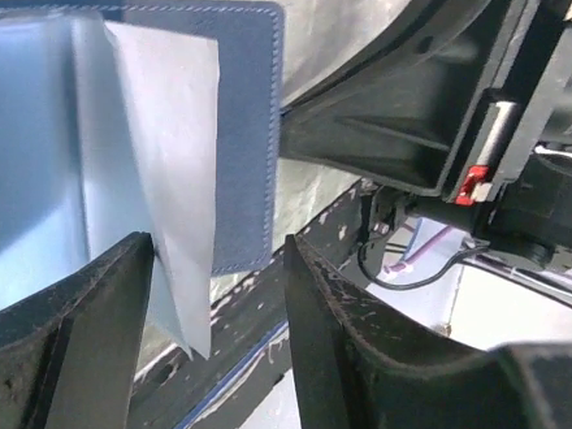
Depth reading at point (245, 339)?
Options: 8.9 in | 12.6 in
12.6 in
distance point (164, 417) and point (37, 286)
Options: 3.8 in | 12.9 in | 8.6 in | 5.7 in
5.7 in
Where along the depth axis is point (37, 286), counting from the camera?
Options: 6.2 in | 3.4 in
6.2 in
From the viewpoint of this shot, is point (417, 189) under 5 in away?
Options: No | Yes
No
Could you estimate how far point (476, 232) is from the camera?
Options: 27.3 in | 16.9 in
16.9 in
